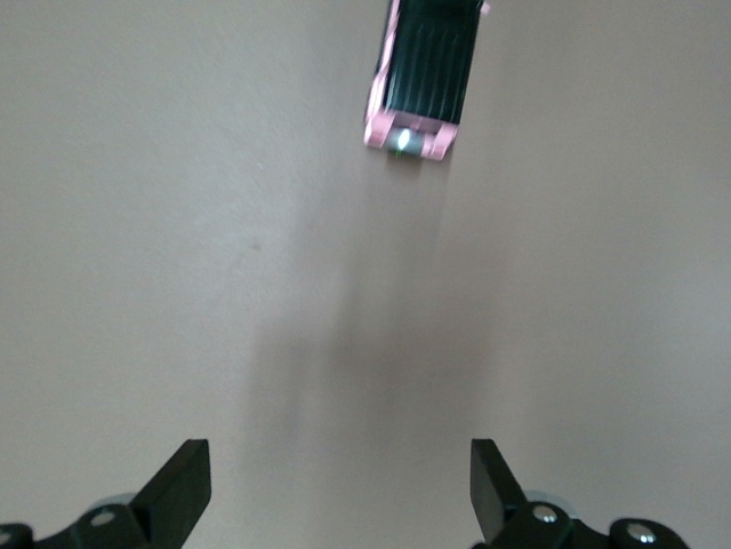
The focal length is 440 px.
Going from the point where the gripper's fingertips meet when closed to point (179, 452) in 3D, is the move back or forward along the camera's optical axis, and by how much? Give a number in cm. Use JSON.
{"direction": "back", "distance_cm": 2.6}

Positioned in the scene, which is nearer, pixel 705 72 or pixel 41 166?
pixel 41 166

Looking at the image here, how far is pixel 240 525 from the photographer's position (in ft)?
0.92

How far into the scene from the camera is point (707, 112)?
0.29 m

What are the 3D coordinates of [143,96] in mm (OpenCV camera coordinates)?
(-132, -107, 257)

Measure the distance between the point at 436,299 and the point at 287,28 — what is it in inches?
7.41

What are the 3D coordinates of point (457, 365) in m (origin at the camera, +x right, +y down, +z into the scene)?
(0.058, 0.056, 0.288)

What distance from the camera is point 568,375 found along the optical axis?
29.7cm

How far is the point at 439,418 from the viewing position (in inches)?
11.40

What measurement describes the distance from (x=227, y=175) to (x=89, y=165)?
0.08 meters

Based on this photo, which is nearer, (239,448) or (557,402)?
(239,448)

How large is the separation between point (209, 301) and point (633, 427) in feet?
0.97

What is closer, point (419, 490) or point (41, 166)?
point (41, 166)

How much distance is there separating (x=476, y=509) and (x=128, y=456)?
0.23m

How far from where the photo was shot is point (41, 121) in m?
0.25

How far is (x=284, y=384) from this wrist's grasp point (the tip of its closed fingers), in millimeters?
121

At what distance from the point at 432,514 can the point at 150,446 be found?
18.7 centimetres

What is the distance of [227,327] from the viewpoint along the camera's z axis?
27.2 centimetres

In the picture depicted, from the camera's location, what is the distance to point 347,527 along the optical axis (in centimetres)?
28.8

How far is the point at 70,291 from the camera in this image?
260mm

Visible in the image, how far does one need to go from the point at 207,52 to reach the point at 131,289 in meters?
0.15

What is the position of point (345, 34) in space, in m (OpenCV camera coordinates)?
(-0.014, -0.148, 0.267)

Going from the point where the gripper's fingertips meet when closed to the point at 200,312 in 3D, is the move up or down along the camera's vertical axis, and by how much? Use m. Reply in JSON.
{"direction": "up", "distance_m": 0.042}

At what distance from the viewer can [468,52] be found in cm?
23.4

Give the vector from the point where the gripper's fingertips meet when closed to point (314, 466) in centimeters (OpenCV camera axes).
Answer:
(-2.5, 5.7, 11.9)
